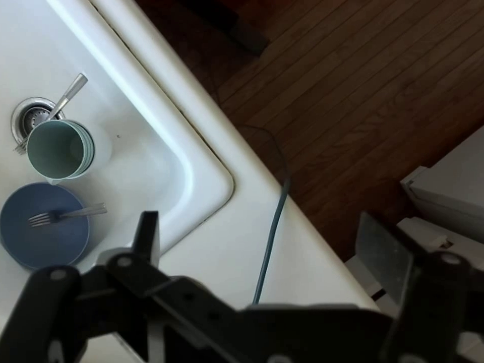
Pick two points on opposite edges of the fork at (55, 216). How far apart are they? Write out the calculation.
True span ~ 15.6 cm
Endpoints: (29, 222), (105, 206)
Span in the image = sqrt((105 - 29)**2 + (222 - 206)**2) = 78 px
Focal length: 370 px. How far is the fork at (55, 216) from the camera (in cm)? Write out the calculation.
Depth = focal length * true span / span in the image = 370 * 15.6 / 78 = 74.0 cm
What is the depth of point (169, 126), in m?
0.537
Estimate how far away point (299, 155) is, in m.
1.495
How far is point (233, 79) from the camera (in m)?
1.449
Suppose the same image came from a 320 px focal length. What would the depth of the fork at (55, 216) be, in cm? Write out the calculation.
Depth = focal length * true span / span in the image = 320 * 15.6 / 78 = 64.0 cm
